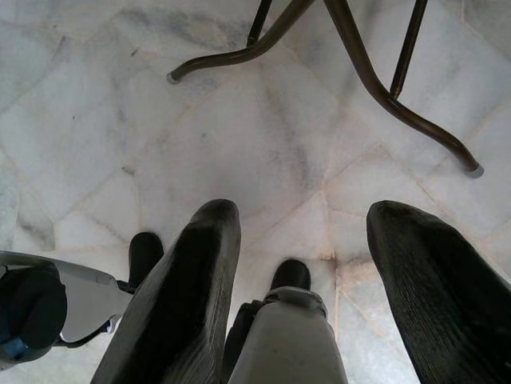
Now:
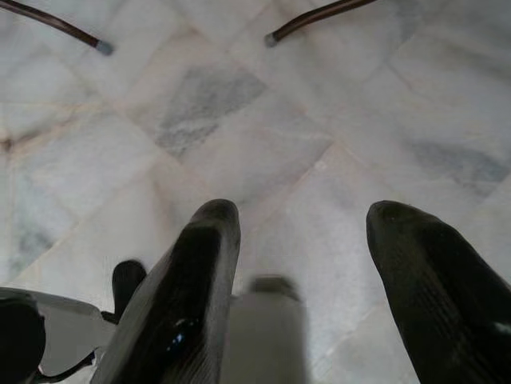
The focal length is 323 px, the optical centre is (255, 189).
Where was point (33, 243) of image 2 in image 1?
hidden
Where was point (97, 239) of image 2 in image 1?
hidden
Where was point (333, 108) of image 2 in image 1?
hidden
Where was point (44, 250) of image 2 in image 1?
hidden
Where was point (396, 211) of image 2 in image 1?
on the gripper
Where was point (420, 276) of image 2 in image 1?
on the gripper
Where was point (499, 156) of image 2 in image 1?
out of view
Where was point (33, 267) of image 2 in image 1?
hidden
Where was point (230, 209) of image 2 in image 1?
on the gripper
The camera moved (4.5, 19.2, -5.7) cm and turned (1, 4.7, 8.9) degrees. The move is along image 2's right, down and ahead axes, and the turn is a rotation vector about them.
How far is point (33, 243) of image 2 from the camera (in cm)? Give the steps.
Same point in image 1: hidden, so can't triangulate
Depth by eye ≈ 68.1 cm
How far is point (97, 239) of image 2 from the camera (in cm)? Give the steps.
Same point in image 1: hidden, so can't triangulate
Depth by eye ≈ 66.7 cm
